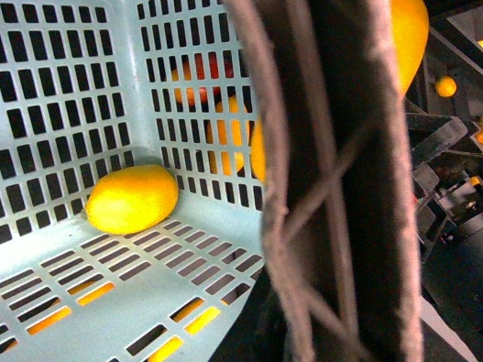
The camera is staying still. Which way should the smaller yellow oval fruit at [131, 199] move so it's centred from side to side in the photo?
right

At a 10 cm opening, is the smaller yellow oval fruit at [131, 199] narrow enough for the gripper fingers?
yes

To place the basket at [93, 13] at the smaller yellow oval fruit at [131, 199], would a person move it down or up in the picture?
down

